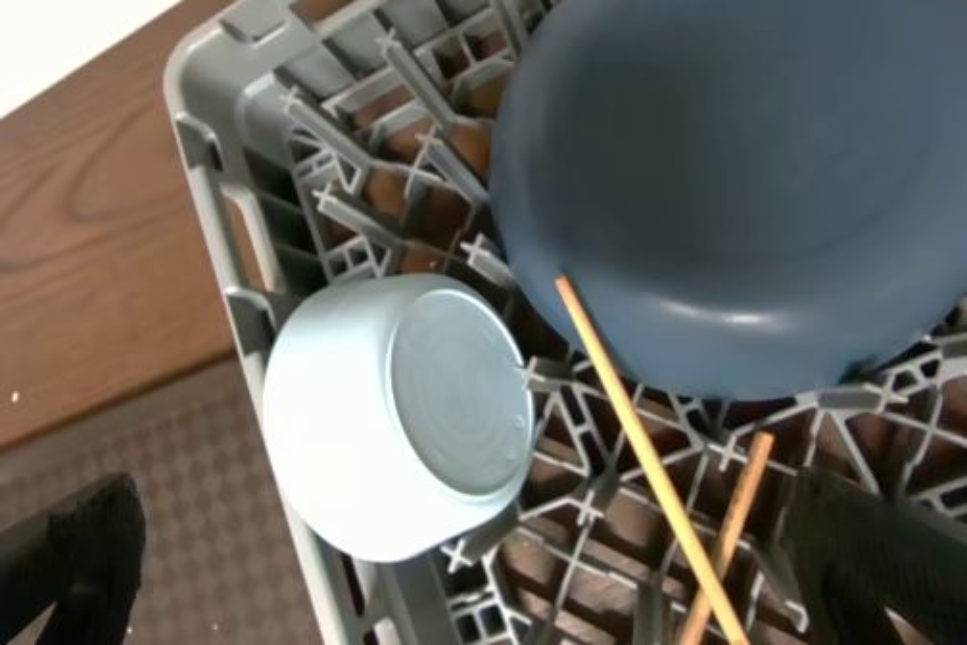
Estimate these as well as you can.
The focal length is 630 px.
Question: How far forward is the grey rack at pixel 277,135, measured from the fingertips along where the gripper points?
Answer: Around 300 mm.

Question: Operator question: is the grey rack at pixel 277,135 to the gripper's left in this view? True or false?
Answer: True.

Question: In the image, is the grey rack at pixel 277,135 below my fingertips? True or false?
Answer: False.

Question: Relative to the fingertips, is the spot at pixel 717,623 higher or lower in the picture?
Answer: Lower.

